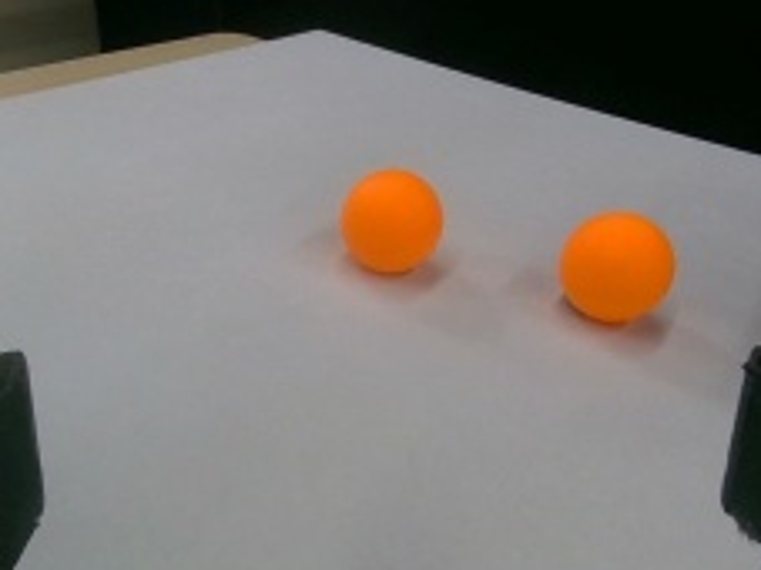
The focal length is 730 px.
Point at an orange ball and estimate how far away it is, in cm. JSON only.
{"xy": [390, 222], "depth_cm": 27.1}
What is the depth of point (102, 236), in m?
0.296
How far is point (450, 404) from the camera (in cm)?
23.2
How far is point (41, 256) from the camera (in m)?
0.280
